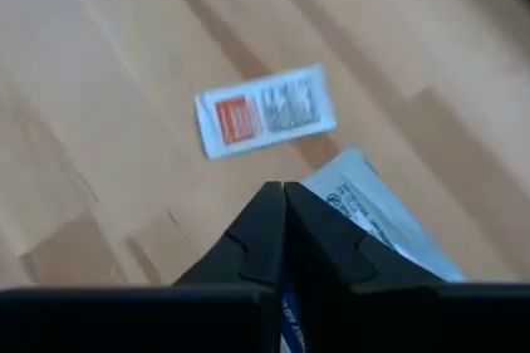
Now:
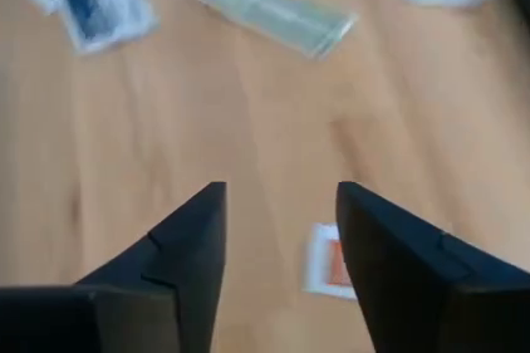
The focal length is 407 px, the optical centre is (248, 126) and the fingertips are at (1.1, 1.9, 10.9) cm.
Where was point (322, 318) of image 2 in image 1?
[238, 179]
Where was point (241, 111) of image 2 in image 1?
[84, 19]
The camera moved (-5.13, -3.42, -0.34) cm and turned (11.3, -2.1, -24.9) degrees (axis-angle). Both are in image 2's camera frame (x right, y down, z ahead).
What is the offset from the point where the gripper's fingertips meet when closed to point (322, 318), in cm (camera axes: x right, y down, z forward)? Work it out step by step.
In image 1: (238, 179)
Lens distortion: small
Corrected for the turn = (238, 179) rotated by (-11.3, 2.1, 24.9) degrees = (212, 255)
Shift in x = 212 − 322 = -110 px
Pixels from centre = 212 − 248 = -36 px
Depth = (focal length × move right − pixels from centre × move ahead) / shift = (407 × (-5.13) − (-36) × (-0.34)) / (-110) = (-2087.91 − 12.24) / (-110) = -2100.15 / (-110) = 19.1 cm
Right of the camera = (x − centre x) × depth / focal length = (322 − 248) × 19.1 / 407 = 3.5 cm
Down from the camera = (y − centre y) × depth / focal length = (318 − 126) × 19.1 / 407 = 9.0 cm
From the fingertips = (right, down, depth) − fingertips = (3.5, 9.0, 19.1) − (1.1, 1.9, 10.9) = (2.4, 7.1, 8.2) cm
Between the fingers? no
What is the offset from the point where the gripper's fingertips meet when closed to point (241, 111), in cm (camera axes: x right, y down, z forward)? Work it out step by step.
In image 1: (84, 19)
Lens distortion: small
Corrected for the turn = (84, 19) rotated by (-11.3, 2.1, 24.9) degrees = (148, 48)
Shift in x = 148 − 241 = -93 px
Pixels from centre = 148 − 248 = -100 px
Depth = (focal length × move right − pixels from centre × move ahead) / shift = (407 × (-5.13) − (-100) × (-0.34)) / (-93) = (-2087.91 − 34) / (-93) = -2121.91 / (-93) = 22.8 cm
Right of the camera = (x − centre x) × depth / focal length = (241 − 248) × 22.8 / 407 = -0.4 cm
Down from the camera = (y − centre y) × depth / focal length = (111 − 126) × 22.8 / 407 = -0.8 cm
From the fingertips = (right, down, depth) − fingertips = (-0.4, -0.8, 22.8) − (1.1, 1.9, 10.9) = (-1.5, -2.7, 11.9) cm
Between the fingers? no
